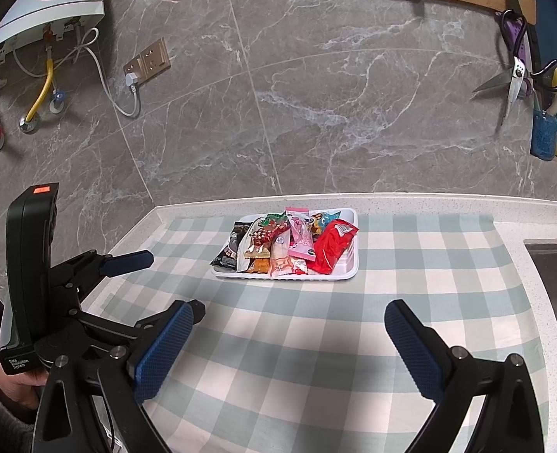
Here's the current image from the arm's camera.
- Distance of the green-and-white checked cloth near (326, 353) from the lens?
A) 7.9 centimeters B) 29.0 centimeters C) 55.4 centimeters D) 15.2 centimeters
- B
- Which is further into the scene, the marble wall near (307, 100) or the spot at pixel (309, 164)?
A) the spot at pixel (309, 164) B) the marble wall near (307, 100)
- A
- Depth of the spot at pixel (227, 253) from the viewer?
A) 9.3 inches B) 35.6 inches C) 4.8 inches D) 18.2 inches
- D
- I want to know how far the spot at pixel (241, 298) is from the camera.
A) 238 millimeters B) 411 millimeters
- B
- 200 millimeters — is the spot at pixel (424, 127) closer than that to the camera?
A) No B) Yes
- A
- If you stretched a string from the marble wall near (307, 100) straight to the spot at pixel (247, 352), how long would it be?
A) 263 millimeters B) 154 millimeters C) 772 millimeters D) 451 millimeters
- D
